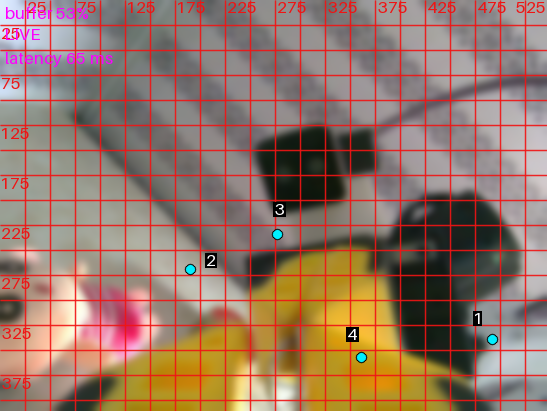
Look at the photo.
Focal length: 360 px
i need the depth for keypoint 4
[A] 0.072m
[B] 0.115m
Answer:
[A] 0.072m
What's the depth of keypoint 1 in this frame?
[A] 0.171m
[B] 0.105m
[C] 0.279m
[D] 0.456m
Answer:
[C] 0.279m
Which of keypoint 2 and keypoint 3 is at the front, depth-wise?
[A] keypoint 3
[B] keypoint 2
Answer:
[B] keypoint 2
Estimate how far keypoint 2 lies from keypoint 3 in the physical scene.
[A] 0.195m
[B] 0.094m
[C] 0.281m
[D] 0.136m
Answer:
[A] 0.195m
